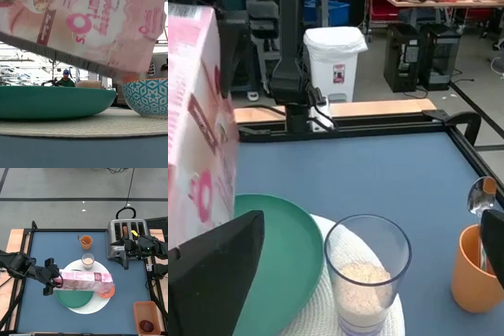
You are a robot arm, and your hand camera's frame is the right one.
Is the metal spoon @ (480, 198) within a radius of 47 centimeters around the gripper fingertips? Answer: Yep.
